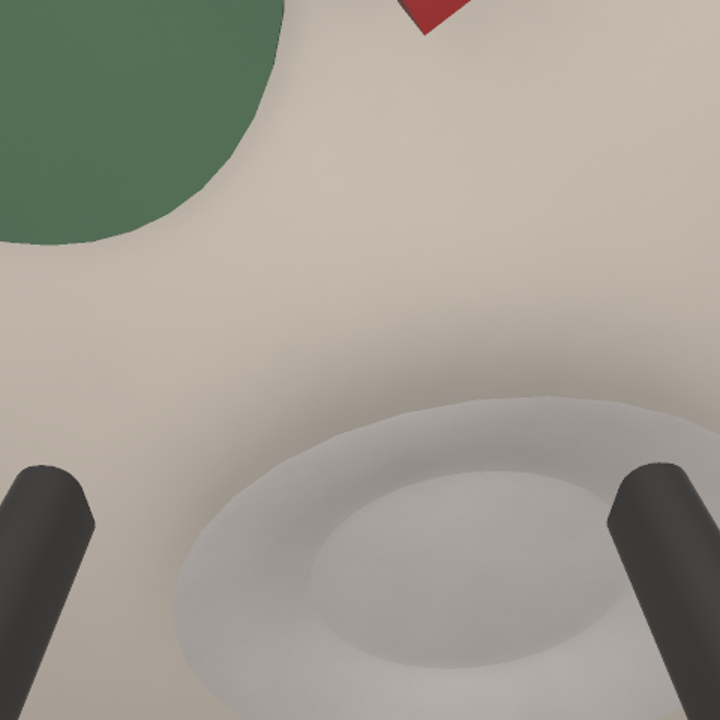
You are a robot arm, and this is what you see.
Seen from the wrist camera, the plate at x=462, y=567 is offset from the fingertips by 36 mm right.
In this image, the surface at x=233, y=572 sits on the gripper's left.
The surface at x=158, y=317 is positioned to the gripper's left.
The Euclidean distance from the gripper fingertips to the surface at x=498, y=426 is 43 mm.
The plate sits 197 mm from the camera.
Along where the gripper points, the separation between its tips and the surface at x=233, y=572 is 24 mm.
